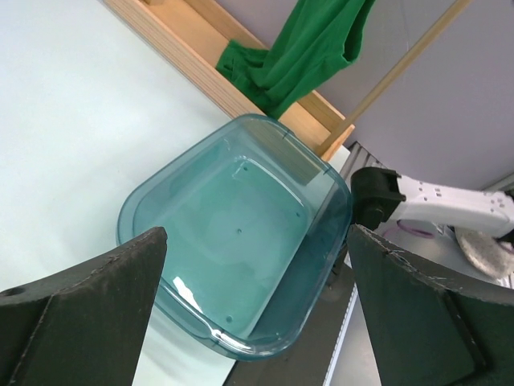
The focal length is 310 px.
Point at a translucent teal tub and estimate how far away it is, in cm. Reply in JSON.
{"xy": [254, 212], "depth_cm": 53.3}
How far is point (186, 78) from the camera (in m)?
0.640
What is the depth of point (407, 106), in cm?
72.3
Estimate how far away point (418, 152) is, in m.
0.769
